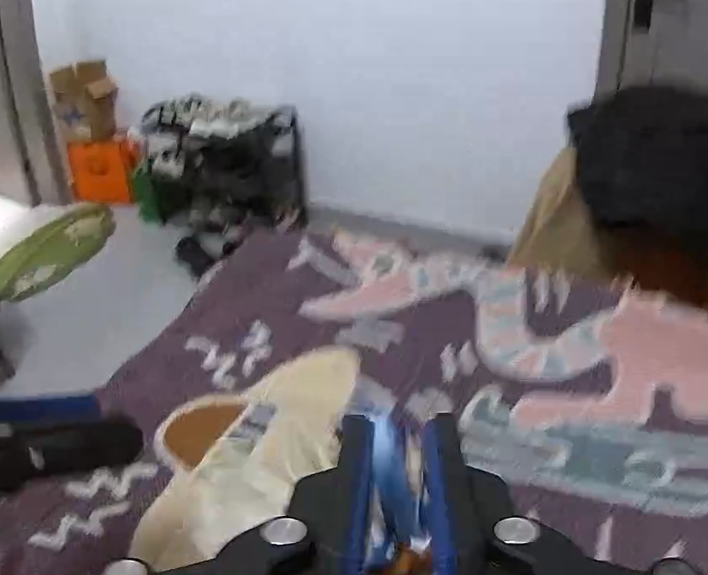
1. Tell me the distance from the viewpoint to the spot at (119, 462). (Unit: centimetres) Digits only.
15.6
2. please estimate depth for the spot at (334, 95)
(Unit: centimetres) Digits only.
176.6
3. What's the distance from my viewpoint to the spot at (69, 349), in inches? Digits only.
61.1
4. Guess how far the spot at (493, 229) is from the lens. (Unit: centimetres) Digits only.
180.1
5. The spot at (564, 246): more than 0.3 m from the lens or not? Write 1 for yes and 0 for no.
1
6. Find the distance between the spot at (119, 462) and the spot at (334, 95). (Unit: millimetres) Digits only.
1771
